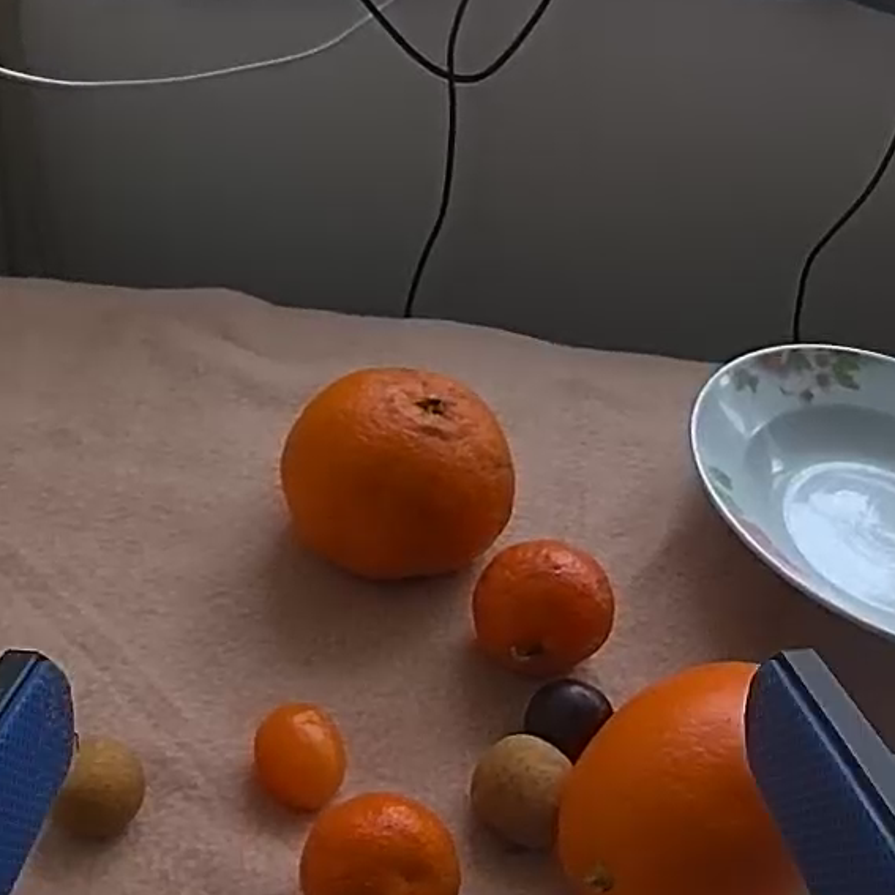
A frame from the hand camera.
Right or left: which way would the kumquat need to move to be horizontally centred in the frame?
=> right
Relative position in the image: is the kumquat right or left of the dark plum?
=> left
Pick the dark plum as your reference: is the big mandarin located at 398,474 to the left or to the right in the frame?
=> left
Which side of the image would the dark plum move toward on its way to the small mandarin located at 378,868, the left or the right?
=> left
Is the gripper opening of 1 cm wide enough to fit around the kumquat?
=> No.
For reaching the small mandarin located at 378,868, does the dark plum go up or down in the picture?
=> down
